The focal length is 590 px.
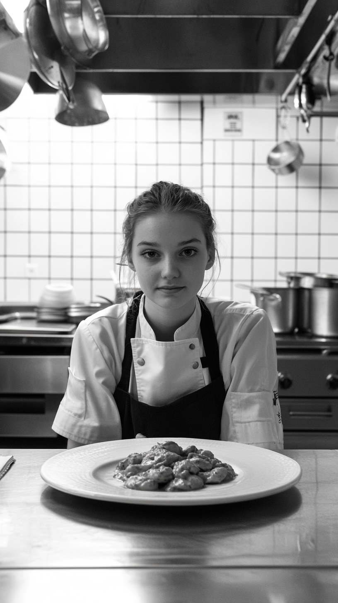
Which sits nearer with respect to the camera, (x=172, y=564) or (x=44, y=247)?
(x=172, y=564)

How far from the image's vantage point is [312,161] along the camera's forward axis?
9.64ft

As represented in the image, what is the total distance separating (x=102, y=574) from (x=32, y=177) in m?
2.68

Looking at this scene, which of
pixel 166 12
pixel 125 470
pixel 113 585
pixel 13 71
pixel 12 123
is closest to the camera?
pixel 113 585

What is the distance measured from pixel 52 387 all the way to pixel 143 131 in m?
1.42

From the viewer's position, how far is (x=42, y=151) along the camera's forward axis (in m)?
2.94

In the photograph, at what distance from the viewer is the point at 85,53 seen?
147 centimetres

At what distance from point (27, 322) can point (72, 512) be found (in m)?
2.01

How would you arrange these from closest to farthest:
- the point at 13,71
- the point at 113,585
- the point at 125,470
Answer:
1. the point at 113,585
2. the point at 125,470
3. the point at 13,71

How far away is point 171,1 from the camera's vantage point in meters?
1.80

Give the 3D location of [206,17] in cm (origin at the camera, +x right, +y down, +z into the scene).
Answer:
(12, -93, 194)

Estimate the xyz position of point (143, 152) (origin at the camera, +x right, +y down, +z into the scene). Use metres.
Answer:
(-0.13, -0.75, 2.96)

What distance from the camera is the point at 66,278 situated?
3.00 metres

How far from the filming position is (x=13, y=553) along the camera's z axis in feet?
1.71

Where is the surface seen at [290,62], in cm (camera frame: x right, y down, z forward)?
(45, -88, 216)

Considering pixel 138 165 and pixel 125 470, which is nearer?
pixel 125 470

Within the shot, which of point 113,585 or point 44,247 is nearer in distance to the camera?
point 113,585

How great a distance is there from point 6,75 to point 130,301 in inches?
20.3

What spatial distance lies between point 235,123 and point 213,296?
86 cm

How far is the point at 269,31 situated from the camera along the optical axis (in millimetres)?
2023

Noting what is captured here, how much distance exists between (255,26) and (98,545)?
191cm

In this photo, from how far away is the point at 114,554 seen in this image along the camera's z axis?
517 mm

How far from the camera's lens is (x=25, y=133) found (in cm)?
293
